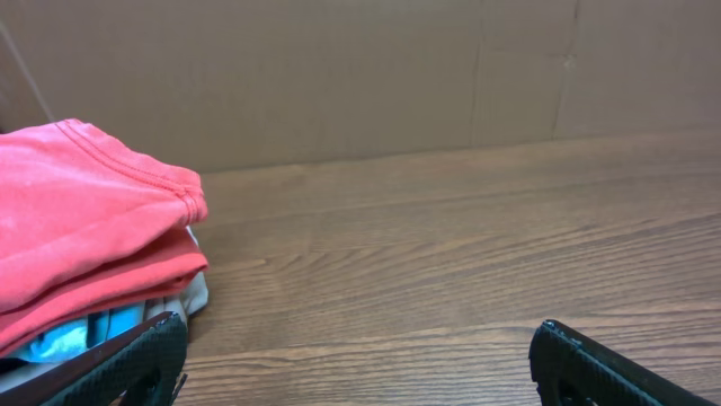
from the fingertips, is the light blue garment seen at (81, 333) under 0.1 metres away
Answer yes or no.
no

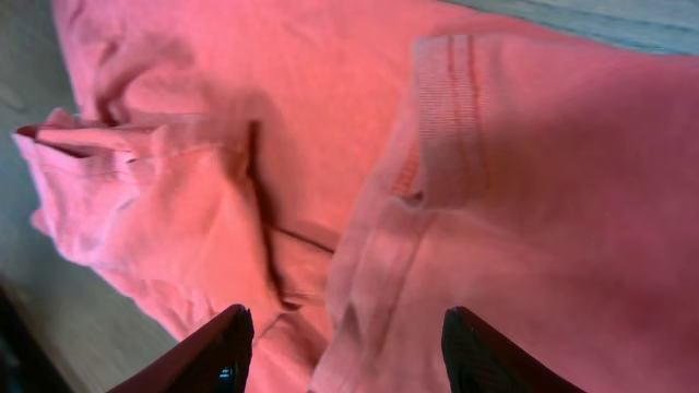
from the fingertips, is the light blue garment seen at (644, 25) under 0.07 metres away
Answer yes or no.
no

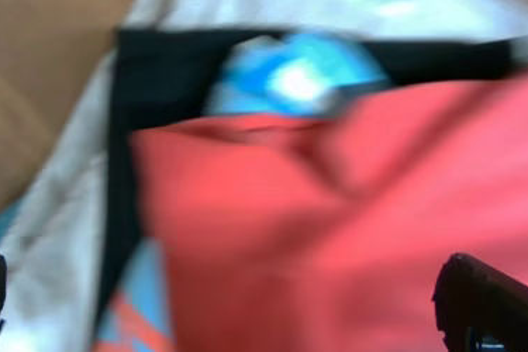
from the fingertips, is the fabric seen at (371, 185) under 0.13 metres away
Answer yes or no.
yes

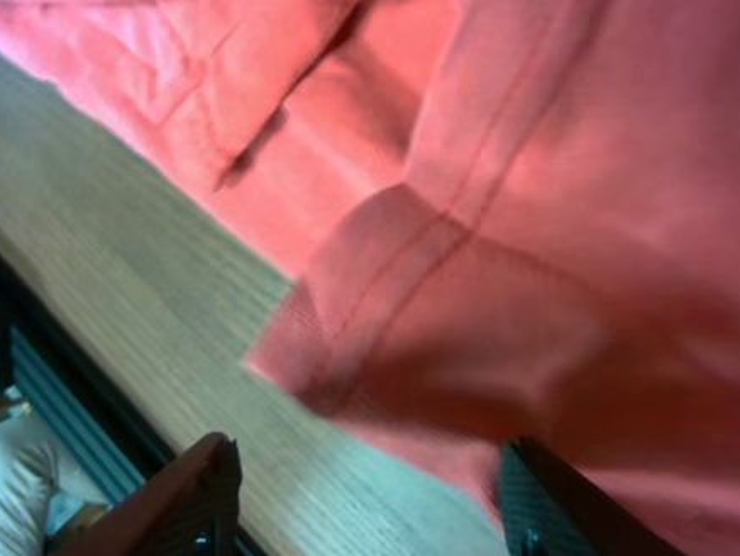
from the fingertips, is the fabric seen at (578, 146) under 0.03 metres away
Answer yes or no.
no

